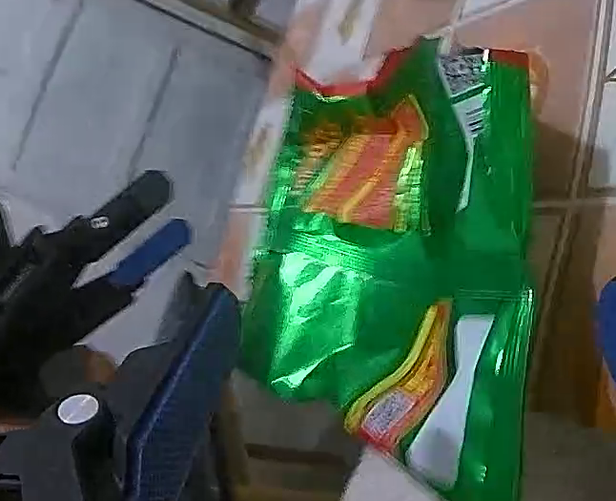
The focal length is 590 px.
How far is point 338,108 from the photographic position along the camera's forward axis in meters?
0.271

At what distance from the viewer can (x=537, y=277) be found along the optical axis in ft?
0.603

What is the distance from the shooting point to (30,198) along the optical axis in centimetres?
185.8

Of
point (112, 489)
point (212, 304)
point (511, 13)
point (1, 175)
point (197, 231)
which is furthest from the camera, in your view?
point (197, 231)

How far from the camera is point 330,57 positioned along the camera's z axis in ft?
1.383

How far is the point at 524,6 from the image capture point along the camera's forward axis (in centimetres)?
22.8

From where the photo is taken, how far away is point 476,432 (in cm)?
15.0

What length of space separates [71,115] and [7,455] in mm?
2023

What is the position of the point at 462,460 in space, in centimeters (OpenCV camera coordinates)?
(4.0, 5.9, 15.2)

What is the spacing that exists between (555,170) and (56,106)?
1.979 m

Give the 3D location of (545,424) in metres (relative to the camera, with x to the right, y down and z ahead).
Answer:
(0.070, 0.056, 0.166)

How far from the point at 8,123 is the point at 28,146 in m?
0.108

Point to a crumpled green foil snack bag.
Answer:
(401,257)

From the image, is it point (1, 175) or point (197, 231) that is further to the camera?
point (197, 231)

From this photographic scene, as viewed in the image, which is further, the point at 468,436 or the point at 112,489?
the point at 468,436

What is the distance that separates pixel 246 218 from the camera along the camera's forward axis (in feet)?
1.531

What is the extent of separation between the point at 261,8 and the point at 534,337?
173.6cm

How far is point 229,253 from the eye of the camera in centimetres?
48.2
